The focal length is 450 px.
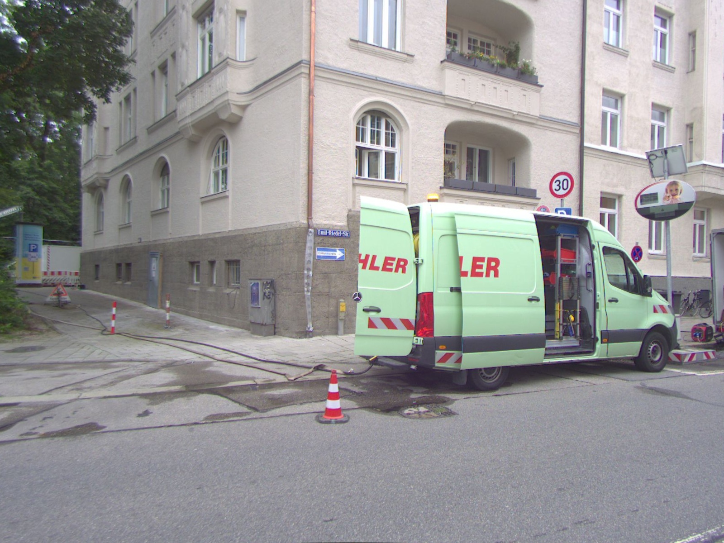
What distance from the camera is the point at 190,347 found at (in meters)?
9.49

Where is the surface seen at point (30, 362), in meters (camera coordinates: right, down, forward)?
(-6.06, 1.59, 8.04)

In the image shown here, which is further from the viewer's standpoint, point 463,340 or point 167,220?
point 167,220

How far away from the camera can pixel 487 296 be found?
6.17m

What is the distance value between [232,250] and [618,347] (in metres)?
10.3

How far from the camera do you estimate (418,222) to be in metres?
6.03

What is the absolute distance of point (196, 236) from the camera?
15.3m

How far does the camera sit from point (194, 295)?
1537 centimetres

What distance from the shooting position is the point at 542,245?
8.25m

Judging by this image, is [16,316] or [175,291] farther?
[175,291]

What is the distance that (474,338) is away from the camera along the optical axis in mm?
6119

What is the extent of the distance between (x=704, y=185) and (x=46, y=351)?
22.5 m

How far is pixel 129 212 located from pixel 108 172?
14.0 feet

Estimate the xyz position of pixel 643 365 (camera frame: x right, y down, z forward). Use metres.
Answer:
(4.89, 1.58, 7.82)

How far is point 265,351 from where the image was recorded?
9122mm

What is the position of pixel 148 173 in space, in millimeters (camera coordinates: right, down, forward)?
(-9184, -4071, 19028)

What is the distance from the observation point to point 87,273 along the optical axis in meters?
26.3

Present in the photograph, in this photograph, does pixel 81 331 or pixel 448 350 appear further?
pixel 81 331

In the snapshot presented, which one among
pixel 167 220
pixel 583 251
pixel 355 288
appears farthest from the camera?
pixel 167 220

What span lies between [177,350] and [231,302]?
4.35 metres

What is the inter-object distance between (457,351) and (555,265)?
2.90 m

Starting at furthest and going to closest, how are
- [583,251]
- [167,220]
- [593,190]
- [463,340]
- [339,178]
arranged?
[167,220] > [593,190] > [339,178] > [583,251] > [463,340]

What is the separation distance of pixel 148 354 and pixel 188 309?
719 cm
